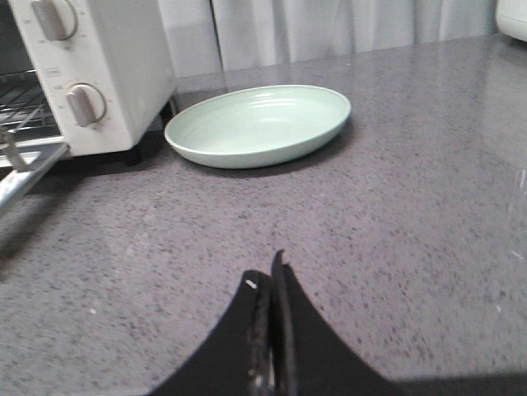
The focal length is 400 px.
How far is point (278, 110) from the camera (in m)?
0.492
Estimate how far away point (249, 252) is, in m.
0.275
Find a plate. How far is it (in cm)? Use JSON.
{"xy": [264, 125], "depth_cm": 46.4}
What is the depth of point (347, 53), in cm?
71.6
